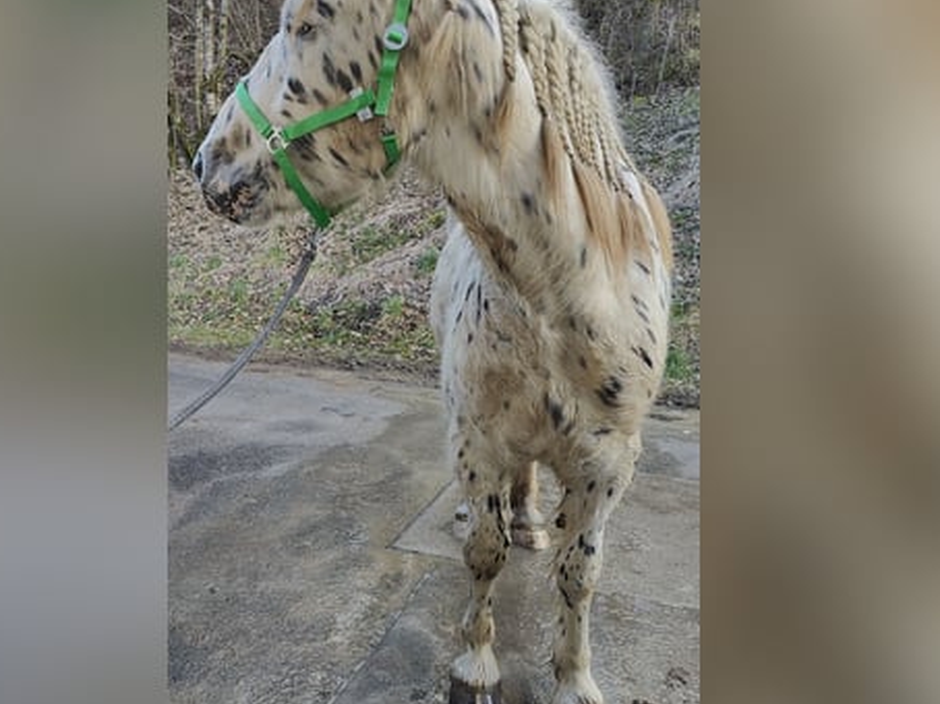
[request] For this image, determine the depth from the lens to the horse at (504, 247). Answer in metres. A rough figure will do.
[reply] 2.1
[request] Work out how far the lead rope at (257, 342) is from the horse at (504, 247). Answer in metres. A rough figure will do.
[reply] 0.6
